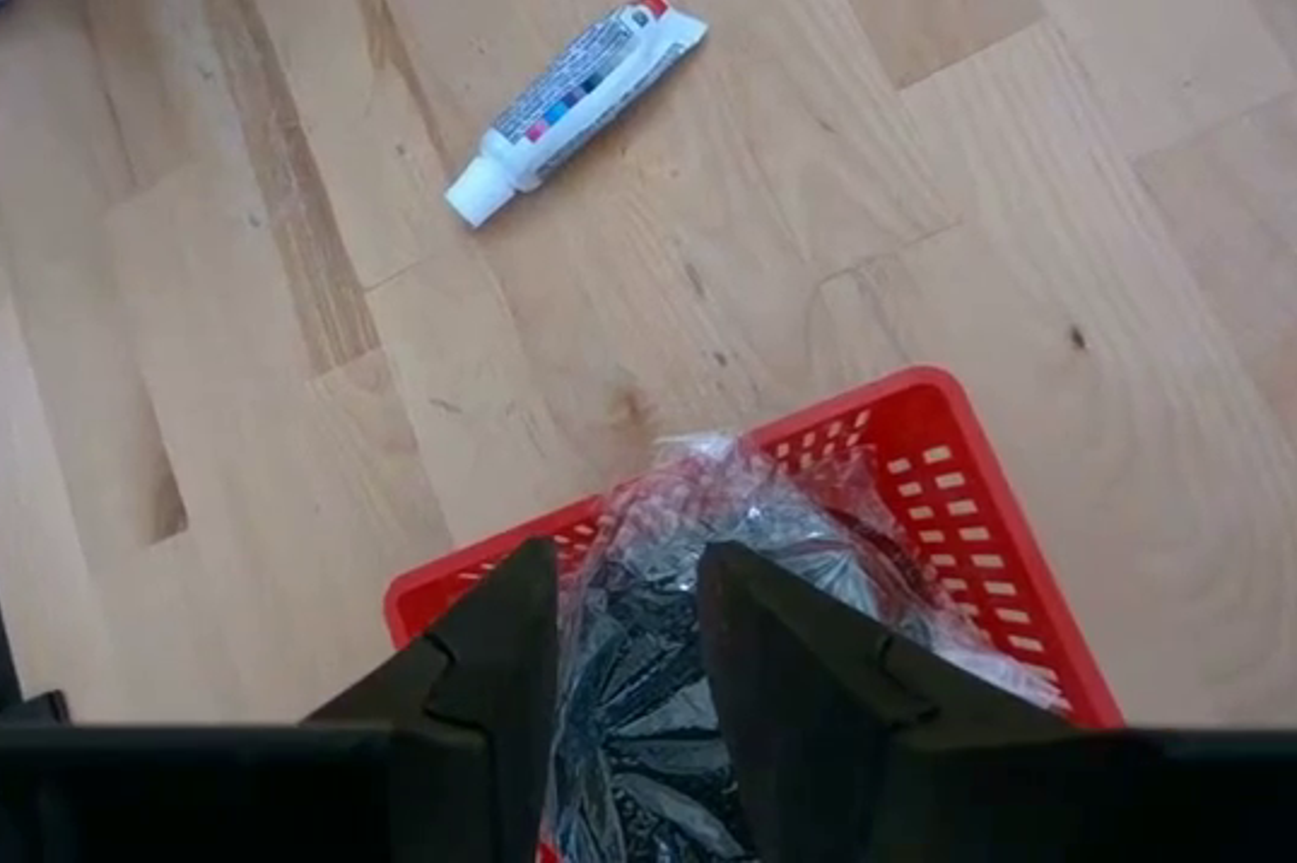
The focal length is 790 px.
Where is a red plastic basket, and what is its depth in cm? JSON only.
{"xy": [907, 415], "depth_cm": 19.3}
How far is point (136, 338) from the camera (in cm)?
30.1
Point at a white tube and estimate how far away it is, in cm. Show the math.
Position in the image: (623, 54)
Opposite edges: (542, 75), (595, 134)
Apparent size = √((595 − 542)² + (134 − 75)²) = 79 px
Physical size ≈ 2.6 cm
Distance from the camera = focal length × physical size ÷ apparent size = 790 × 2.6 ÷ 79 = 26.0 cm
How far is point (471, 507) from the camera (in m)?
0.265
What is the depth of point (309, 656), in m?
0.274
